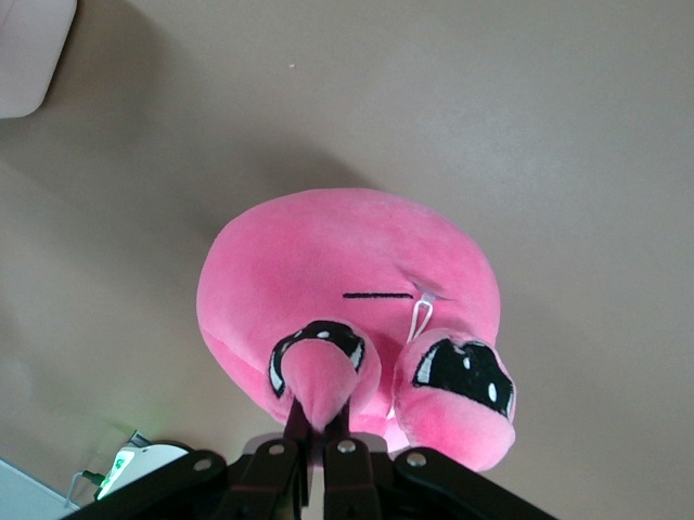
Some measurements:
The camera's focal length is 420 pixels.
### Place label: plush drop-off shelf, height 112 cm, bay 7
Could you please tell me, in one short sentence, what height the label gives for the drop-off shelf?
The label gives a height of 112 cm.

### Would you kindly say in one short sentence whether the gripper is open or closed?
The gripper looks nearly closed, with only a narrow gap between its fingers.

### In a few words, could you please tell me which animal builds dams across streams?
The beaver

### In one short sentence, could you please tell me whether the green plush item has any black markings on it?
The plush item is pink rather than green, and it does have black markings.

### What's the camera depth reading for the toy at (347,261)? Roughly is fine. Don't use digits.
Two hundred twenty-four millimetres.

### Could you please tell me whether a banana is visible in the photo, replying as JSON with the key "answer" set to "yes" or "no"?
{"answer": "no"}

